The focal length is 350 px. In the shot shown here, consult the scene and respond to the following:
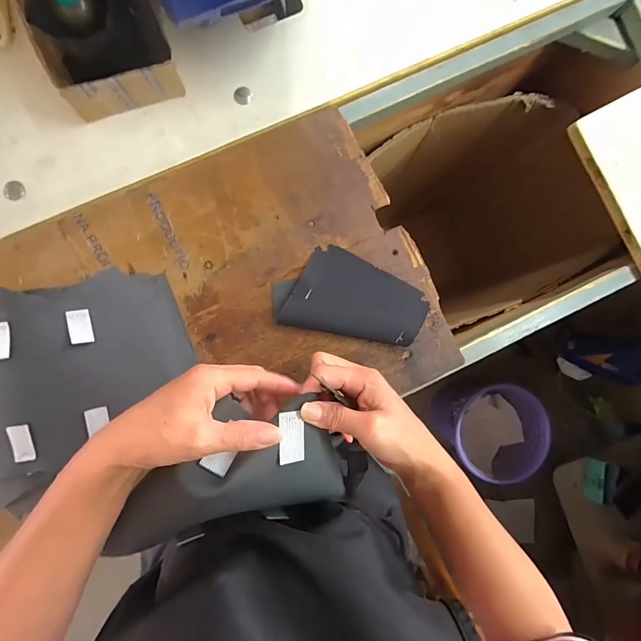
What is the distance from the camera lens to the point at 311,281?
1.477 ft

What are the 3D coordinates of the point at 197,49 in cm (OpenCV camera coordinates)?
(-16.4, -36.0, 46.1)

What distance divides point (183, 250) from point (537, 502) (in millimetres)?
1465

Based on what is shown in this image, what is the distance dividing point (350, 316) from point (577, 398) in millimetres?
1165

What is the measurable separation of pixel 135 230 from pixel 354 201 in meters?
0.289

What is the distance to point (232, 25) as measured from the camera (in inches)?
18.57

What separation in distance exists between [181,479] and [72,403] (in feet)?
0.666

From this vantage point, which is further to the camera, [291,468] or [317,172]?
[317,172]

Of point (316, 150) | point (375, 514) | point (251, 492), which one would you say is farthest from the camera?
point (316, 150)

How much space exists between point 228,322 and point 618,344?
0.995 meters

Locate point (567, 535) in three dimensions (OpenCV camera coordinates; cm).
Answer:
(81.2, 70.8, 114.0)

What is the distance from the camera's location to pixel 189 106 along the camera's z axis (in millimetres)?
459

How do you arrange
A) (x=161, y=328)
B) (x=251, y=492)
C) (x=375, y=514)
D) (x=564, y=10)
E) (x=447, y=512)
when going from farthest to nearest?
1. (x=564, y=10)
2. (x=161, y=328)
3. (x=375, y=514)
4. (x=447, y=512)
5. (x=251, y=492)

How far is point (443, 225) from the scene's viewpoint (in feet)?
3.610

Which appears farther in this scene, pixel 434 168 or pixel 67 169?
pixel 434 168

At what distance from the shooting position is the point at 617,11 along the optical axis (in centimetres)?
57.7

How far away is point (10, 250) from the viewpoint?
16.78 inches

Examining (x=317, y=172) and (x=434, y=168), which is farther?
(x=434, y=168)

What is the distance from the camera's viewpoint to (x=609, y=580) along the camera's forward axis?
1030mm

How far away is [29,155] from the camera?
44.0 cm

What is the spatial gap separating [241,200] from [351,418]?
0.335 meters

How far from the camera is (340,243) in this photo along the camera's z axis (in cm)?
47.1

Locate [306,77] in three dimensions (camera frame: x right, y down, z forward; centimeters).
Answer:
(-1.9, -33.6, 47.9)
